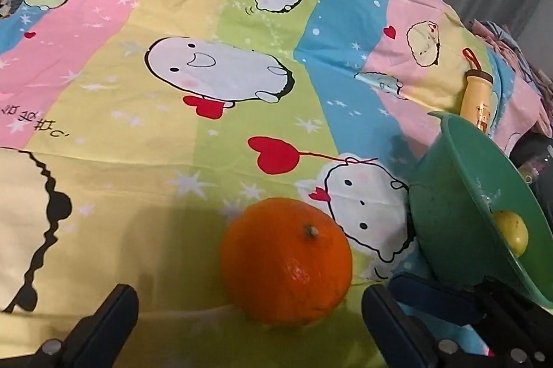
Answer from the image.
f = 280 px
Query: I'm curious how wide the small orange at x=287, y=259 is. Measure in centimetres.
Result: Roughly 6.0 cm
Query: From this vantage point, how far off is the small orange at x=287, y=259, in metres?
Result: Roughly 0.111 m
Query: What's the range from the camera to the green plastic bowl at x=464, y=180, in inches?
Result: Roughly 5.7 in
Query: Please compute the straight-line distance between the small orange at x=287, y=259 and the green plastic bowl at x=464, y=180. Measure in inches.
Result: Roughly 5.2 in
